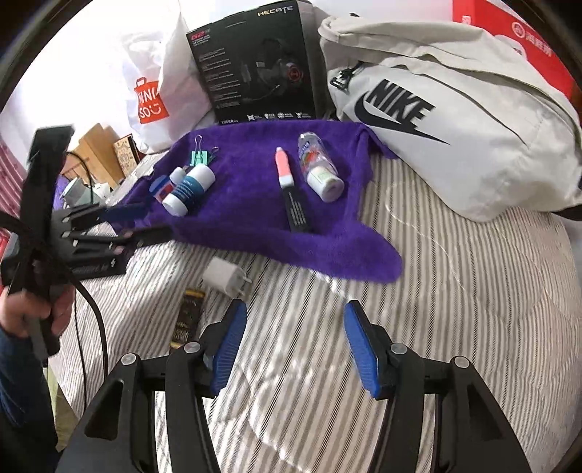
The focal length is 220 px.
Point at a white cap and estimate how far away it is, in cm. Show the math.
Position in the image: (319, 170)
Edge pixels: (311, 169), (339, 197)
Apparent size = sqrt((339 - 311)**2 + (197 - 169)**2) = 40 px
True size ~ 4.2 cm
Depth = focal length * true size / apparent size = 220 * 4.2 / 40 = 23.1 cm
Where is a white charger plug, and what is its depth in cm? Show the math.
Position in the image: (225, 277)
Edge pixels: (207, 267), (243, 286)
Apparent size = sqrt((243 - 207)**2 + (286 - 267)**2) = 41 px
True size ~ 3.8 cm
Depth = focal length * true size / apparent size = 220 * 3.8 / 41 = 20.4 cm
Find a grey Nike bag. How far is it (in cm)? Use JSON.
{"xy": [455, 120], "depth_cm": 14.3}
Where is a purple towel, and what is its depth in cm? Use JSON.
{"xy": [255, 204], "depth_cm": 25.5}
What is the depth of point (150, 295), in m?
0.218
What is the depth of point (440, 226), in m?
0.204
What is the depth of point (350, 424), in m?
0.125
